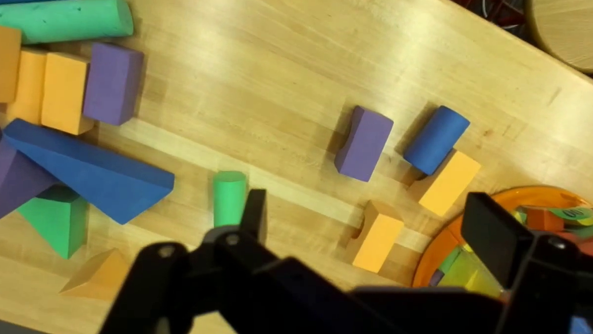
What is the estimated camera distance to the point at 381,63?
16.08 inches

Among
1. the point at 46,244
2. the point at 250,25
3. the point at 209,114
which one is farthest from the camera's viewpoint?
the point at 46,244

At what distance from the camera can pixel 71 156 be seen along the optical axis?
0.363 metres

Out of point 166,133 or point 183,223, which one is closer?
point 166,133

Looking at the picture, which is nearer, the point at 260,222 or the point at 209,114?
the point at 260,222

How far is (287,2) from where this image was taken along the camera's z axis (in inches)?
15.07

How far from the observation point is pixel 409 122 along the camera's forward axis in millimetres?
432

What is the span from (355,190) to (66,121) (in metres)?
0.331

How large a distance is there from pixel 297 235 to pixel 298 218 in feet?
0.082

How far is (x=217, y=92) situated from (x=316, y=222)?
20.2 cm

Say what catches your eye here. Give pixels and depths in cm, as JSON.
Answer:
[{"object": "orange arch block", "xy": [378, 237], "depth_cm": 43.4}, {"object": "blue cylinder", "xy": [436, 139], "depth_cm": 40.4}, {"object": "green cylinder", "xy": [229, 199], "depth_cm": 41.0}, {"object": "purple arch block", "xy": [364, 144], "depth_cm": 39.7}]

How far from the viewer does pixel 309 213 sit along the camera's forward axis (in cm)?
46.2

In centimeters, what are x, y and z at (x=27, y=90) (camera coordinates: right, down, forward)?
(-26.8, -7.6, 36.1)

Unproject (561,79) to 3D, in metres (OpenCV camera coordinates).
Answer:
(0.316, -0.105, 0.426)

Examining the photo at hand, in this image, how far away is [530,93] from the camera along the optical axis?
43.0 centimetres

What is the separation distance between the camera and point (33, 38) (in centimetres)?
34.9

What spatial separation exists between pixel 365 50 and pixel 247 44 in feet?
0.429

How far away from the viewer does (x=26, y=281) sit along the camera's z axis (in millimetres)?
470
